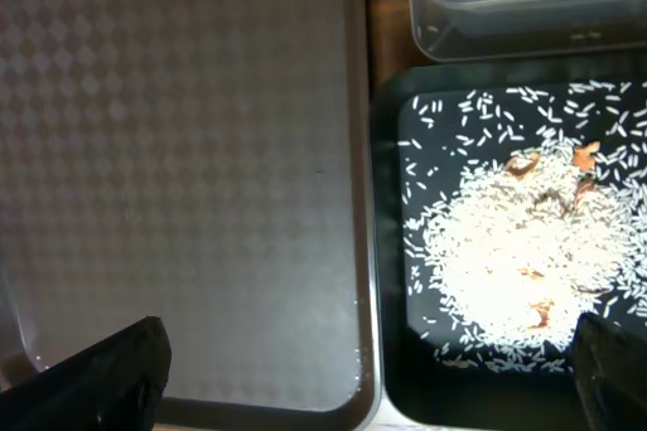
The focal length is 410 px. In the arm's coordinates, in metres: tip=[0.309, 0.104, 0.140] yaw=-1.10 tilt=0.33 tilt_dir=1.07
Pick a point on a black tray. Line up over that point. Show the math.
Black tray: pixel (473, 398)
Where the gripper would land: (411, 221)
Gap right in the image ≈ 0.039 m
Gap up in the image ≈ -0.105 m
Image right, in the arm's axes = (cos(yaw), sin(yaw)) = (cos(-1.10), sin(-1.10)) = (0.454, -0.891)
Image up, in the arm's axes = (-sin(yaw), cos(yaw)) = (0.891, 0.454)
Move = gap right × image right + gap up × image up = 0.039 × (0.454, -0.891) + (-0.105) × (0.891, 0.454) = (-0.076, -0.082) m
Goal = tip + move = (0.309, 0.104) + (-0.076, -0.082) = (0.233, 0.022) m
Distance to move = √((-0.076)² + (-0.082)²) = 0.112 m
Lined up to begin with (within 0.02 m)? 0.112 ≥ 0.02, so no
